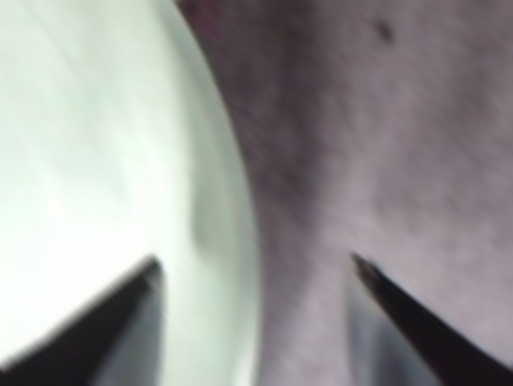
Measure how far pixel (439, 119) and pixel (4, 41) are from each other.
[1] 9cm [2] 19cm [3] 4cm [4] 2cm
1
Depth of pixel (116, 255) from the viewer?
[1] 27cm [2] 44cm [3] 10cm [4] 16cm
4
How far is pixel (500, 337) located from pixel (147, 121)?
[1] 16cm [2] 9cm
2
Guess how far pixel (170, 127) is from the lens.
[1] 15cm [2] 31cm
1
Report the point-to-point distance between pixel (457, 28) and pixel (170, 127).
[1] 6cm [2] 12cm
1
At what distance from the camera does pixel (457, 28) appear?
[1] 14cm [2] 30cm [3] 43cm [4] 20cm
1
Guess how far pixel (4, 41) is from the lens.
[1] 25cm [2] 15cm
2
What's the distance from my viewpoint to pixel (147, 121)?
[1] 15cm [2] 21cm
1
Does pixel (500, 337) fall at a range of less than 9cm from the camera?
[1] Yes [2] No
2
